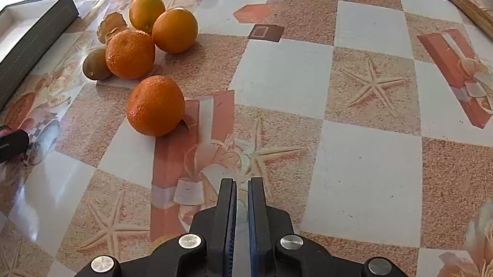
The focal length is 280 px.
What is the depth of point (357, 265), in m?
0.07
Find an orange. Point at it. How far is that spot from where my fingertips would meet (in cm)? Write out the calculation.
Where the fingertips would meet: at (245, 191), depth ≈ 12.9 cm
Orange: at (155, 109), depth ≈ 14.5 cm
Ahead = object depth − fingertip depth = 14.5 − 12.9 = 1.6 cm
Right of the fingertips ≈ -4.8 cm
Down from the fingertips ≈ -3.9 cm
Total distance = √(ahead² + right² + down²) = √(1.6² + (-4.8)² + (-3.9)²) = 6.4 cm
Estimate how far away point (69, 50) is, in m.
0.24
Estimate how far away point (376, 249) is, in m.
0.11
